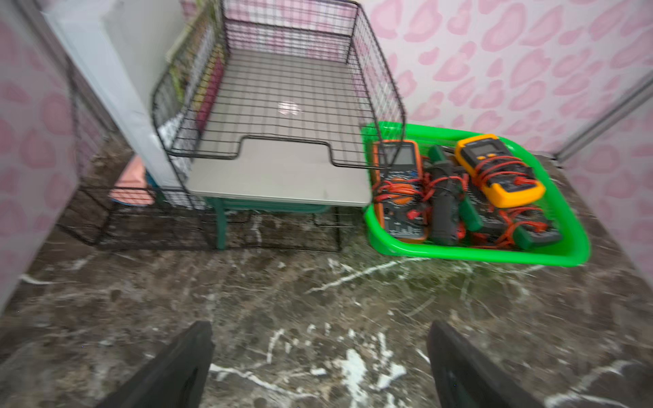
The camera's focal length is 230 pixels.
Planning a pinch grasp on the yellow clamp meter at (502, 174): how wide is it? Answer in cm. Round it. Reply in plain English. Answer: The yellow clamp meter at (502, 174) has a width of 7 cm.
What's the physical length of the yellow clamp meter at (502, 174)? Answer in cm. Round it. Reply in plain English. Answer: The actual length of the yellow clamp meter at (502, 174) is close to 14 cm.
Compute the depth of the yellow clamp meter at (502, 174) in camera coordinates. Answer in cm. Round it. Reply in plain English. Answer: In camera coordinates, the yellow clamp meter at (502, 174) has a depth of 36 cm.
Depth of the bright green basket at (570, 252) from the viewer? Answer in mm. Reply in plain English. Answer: The estimated depth of the bright green basket at (570, 252) from the camera is 366 mm.
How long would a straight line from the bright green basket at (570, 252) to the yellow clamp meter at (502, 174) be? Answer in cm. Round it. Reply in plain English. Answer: Going straight from the bright green basket at (570, 252) to the yellow clamp meter at (502, 174) covers 16 cm.
